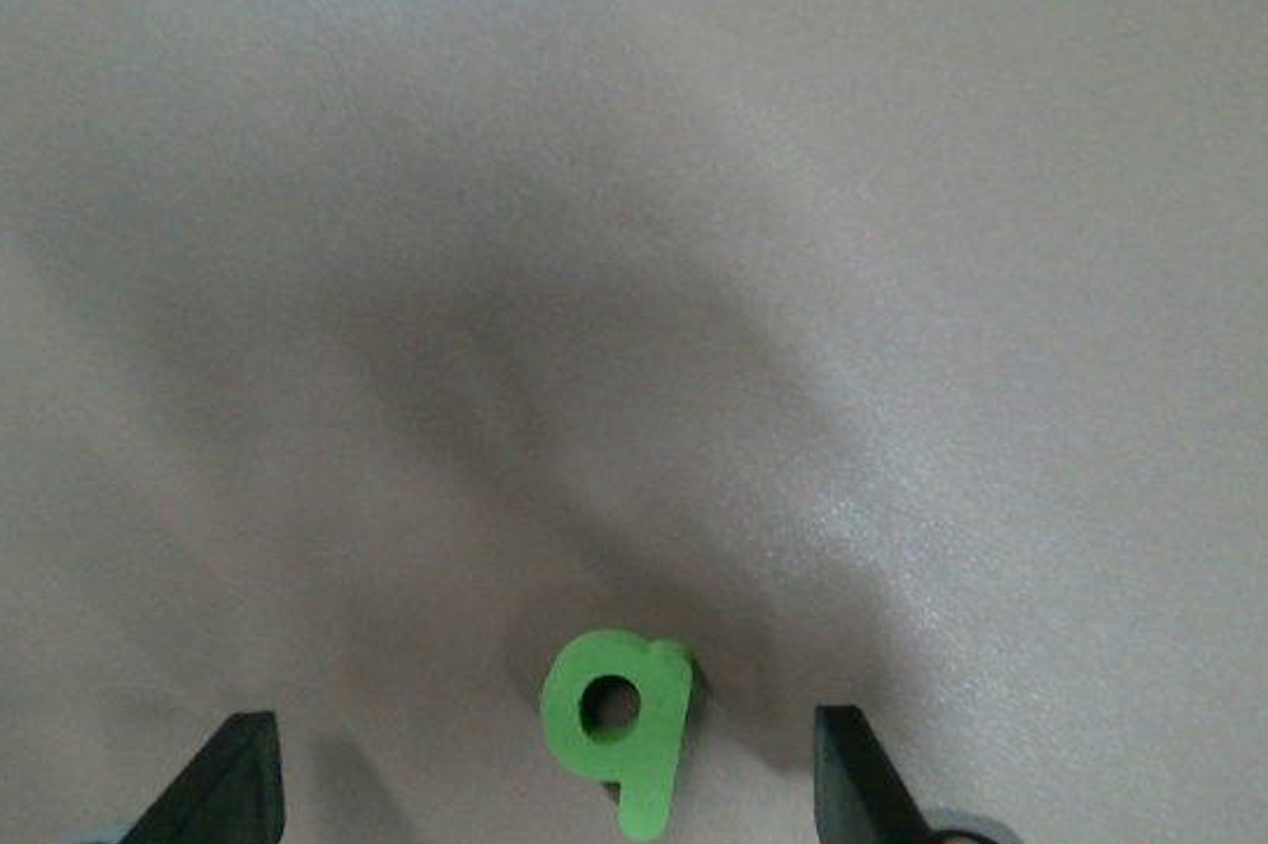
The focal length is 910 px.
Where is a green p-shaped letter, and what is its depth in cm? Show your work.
Position in the image: (637, 753)
Endpoints: (544, 720), (680, 745)
Span in pixels = sqrt((680 - 544)^2 + (745 - 720)^2) = 138 px
Real span: about 2.3 cm
Depth = focal length * real span / span in pixels = 910 * 2.3 / 138 = 15.2 cm
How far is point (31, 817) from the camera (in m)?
0.16
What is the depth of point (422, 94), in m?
0.15
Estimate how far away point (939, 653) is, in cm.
15.3
